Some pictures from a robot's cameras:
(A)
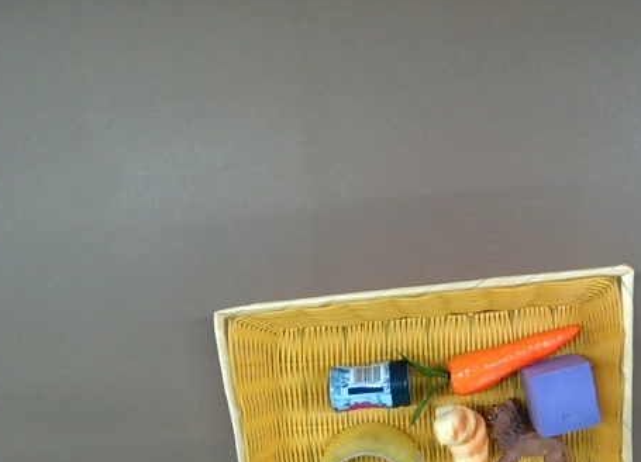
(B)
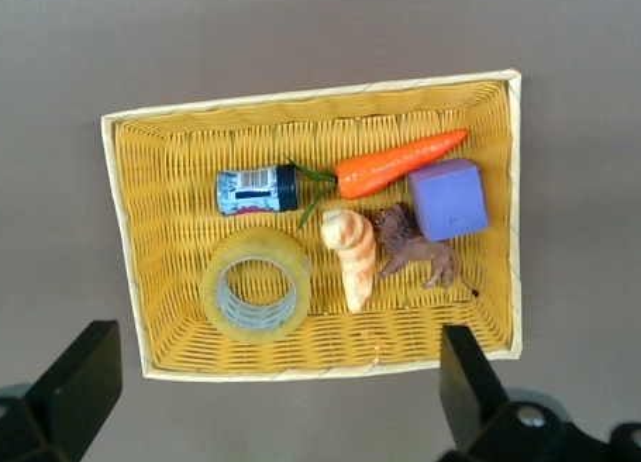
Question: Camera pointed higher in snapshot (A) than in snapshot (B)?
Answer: Yes

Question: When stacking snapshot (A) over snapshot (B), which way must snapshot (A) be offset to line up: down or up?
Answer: Up

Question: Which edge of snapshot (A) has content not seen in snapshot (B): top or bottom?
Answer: Top

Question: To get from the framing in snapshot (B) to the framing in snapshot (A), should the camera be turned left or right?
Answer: Left

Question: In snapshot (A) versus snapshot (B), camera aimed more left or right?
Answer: Left

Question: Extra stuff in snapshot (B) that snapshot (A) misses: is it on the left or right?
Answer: Right

